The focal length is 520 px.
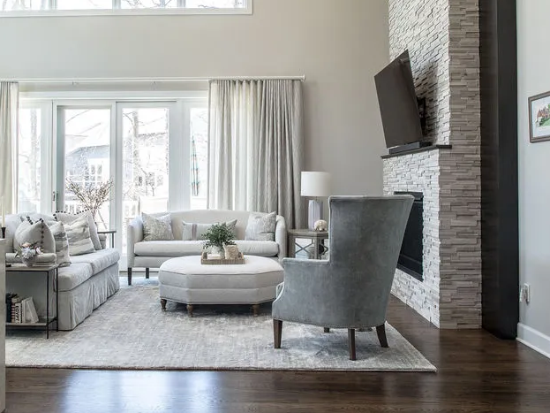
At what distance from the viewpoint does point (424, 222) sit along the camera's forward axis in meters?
4.88

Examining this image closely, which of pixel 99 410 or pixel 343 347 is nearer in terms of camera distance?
pixel 99 410

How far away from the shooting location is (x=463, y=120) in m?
4.38

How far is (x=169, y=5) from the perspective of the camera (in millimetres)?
6772

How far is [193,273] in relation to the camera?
456cm

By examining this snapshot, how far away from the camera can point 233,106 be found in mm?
6761

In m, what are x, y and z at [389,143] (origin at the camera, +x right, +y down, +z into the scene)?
(1.19, -0.66, 5.60)

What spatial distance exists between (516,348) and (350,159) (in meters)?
3.51

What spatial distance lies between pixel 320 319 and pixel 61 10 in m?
5.51

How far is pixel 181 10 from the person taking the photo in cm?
672

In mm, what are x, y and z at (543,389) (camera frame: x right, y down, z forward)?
(1487, 1014, 3183)

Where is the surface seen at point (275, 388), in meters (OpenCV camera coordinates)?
(-0.01, 1.02, 3.05)

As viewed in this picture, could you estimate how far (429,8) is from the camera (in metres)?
4.76

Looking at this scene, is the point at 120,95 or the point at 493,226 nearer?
the point at 493,226

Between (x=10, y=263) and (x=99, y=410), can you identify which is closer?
(x=99, y=410)

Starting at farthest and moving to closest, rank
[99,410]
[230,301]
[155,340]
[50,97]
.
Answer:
[50,97], [230,301], [155,340], [99,410]

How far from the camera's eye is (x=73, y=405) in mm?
2725

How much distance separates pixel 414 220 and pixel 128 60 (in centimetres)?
414

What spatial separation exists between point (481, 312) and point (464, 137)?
142 centimetres

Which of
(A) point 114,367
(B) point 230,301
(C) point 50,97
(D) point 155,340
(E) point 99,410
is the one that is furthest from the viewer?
(C) point 50,97

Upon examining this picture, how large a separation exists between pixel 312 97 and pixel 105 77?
2.75m

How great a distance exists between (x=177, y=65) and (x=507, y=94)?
416cm

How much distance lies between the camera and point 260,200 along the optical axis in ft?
22.1
